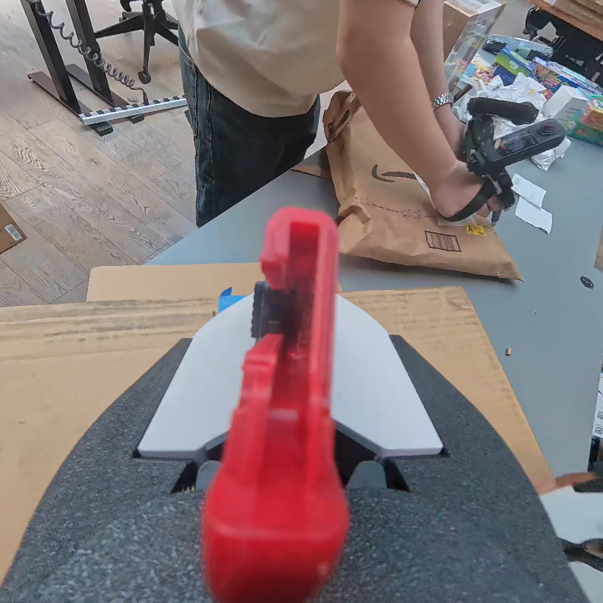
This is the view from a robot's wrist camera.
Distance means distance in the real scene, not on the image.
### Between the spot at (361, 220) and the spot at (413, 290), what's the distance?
I get 28.0 centimetres.

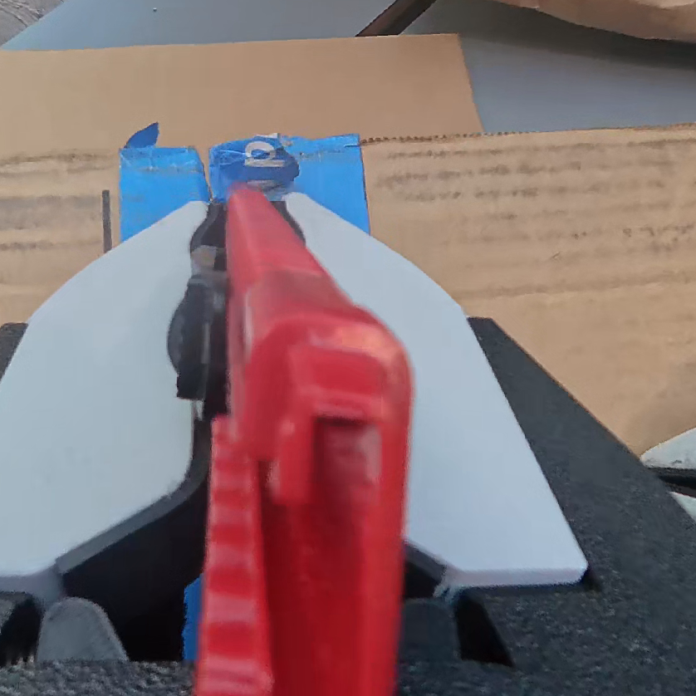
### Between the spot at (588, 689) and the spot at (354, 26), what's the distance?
I get 47.3 centimetres.

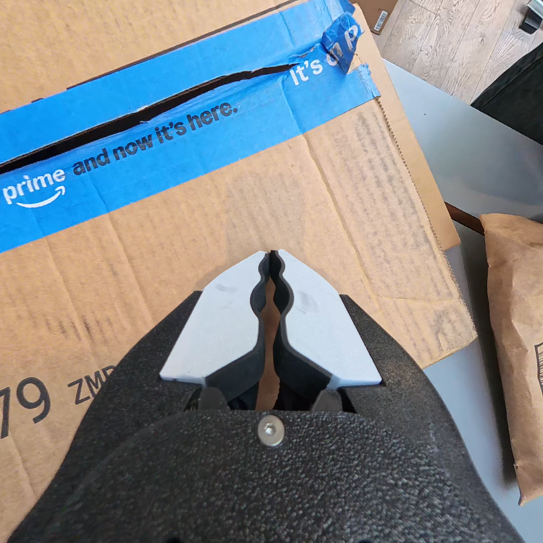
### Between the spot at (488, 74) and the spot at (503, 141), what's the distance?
I get 127.4 centimetres.

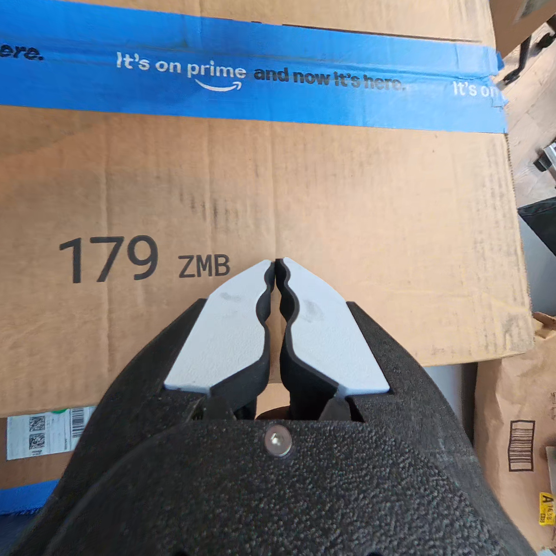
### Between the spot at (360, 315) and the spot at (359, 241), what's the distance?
I get 7.8 centimetres.

